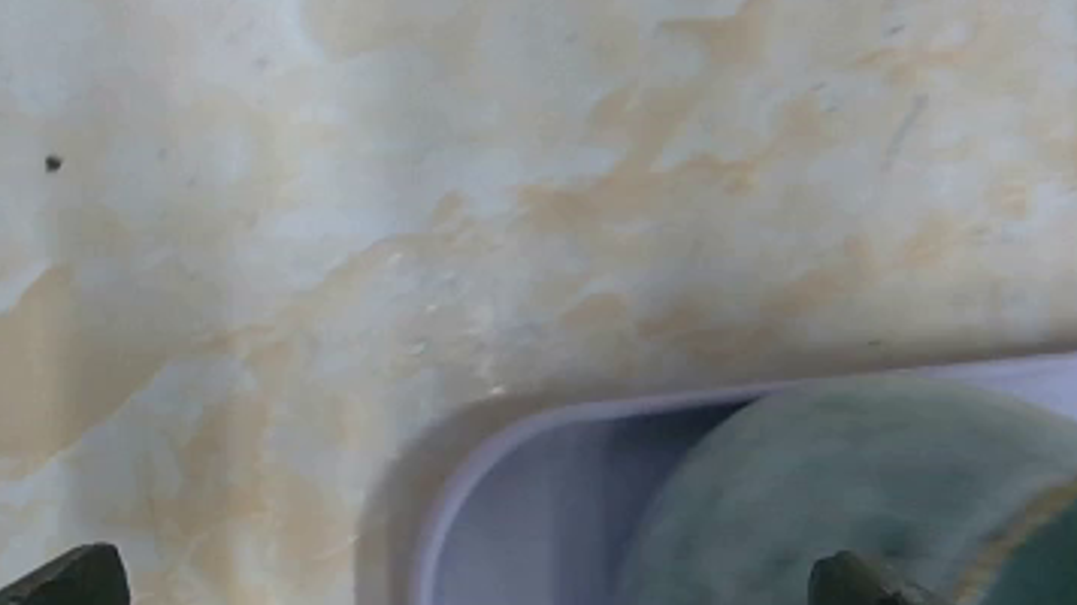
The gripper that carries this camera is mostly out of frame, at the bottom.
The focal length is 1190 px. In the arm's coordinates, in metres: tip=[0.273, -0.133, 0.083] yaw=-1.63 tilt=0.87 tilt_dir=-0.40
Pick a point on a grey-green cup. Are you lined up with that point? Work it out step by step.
Grey-green cup: at (993, 500)
Spot straight below the gripper: (331, 510)
Error right in the image ~ 0.073 m
Error up in the image ~ 0.008 m
Image right, in the arm's axes = (cos(yaw), sin(yaw)) = (cos(-1.63), sin(-1.63)) = (-0.059, -0.998)
Image up, in the arm's axes = (-sin(yaw), cos(yaw)) = (0.998, -0.059)
Move = error right * image right + error up * image up = 0.073 * (-0.059, -0.998) + 0.008 * (0.998, -0.059) = (0.004, -0.073) m
New position = tip + move = (0.273, -0.133) + (0.004, -0.073) = (0.277, -0.206) m
Length of the move = sqrt(0.004**2 + (-0.073)**2) = 0.073 m
Lined up (within 0.02 m)? 0.073 >= 0.02, so no
